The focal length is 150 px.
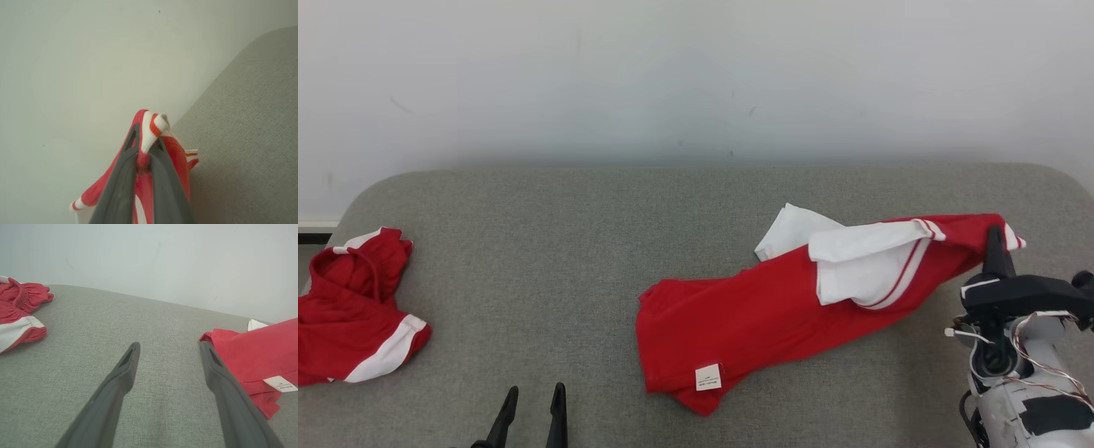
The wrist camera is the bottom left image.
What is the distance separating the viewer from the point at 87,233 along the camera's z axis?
0.534 metres

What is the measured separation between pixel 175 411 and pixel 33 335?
216 mm

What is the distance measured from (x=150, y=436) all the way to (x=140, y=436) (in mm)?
11

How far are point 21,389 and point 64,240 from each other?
56.3cm

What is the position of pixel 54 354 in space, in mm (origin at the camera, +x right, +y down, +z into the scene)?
(-130, 26, 219)

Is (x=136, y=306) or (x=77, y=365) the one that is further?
(x=136, y=306)

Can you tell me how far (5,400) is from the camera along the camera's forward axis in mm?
166

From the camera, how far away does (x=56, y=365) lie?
0.672 ft

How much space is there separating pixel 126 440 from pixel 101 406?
0.366 ft

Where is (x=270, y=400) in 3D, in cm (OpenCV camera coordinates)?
(18.2, 9.7, 19.3)

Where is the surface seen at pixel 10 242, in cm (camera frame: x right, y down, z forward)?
(-49.2, -33.2, 56.6)

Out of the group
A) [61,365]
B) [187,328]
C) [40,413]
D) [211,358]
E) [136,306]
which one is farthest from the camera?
[136,306]

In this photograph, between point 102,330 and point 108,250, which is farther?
point 108,250

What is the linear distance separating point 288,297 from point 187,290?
17.84 inches

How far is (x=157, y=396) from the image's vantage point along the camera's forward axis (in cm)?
18.3

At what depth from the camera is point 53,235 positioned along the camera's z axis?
544 millimetres

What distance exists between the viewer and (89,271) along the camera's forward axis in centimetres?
59.6

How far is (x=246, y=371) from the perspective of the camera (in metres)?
0.219

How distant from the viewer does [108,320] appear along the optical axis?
0.984 feet

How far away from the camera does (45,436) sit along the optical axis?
14.5 cm

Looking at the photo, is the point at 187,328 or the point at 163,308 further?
the point at 163,308

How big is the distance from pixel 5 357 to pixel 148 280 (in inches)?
19.47

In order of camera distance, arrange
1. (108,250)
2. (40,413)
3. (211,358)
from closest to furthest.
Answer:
(211,358) < (40,413) < (108,250)
